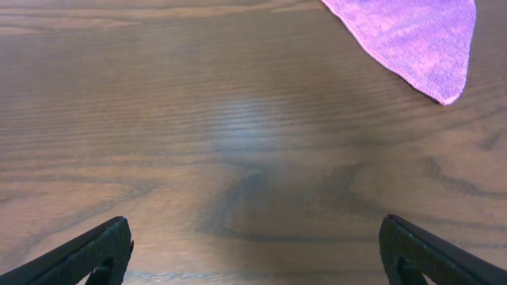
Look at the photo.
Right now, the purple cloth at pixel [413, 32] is two hundred sixty millimetres from the gripper tips.
